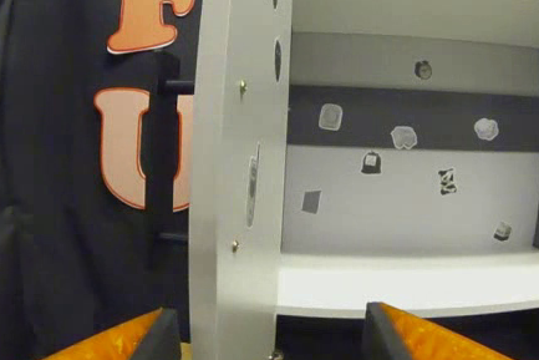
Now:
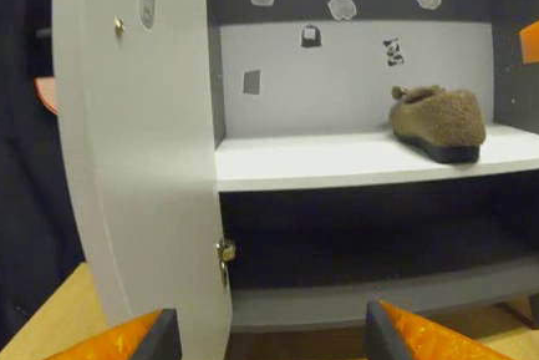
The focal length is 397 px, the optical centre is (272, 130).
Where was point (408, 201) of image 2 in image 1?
hidden
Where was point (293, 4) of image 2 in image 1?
[357, 130]
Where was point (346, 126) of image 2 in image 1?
[395, 250]
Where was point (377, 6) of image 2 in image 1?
[437, 136]
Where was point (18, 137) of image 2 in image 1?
[75, 207]
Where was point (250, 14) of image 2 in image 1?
[317, 137]
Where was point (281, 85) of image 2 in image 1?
[339, 207]
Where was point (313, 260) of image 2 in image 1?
out of view
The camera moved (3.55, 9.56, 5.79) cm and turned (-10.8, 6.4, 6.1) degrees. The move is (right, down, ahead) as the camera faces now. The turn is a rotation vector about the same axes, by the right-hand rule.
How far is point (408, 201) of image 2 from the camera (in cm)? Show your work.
In image 1: hidden, so can't triangulate
Depth by eye ≈ 70.0 cm
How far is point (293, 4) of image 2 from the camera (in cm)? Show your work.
In image 1: (357, 130)
Lens distortion: too large to triangulate
Depth by eye ≈ 66.7 cm
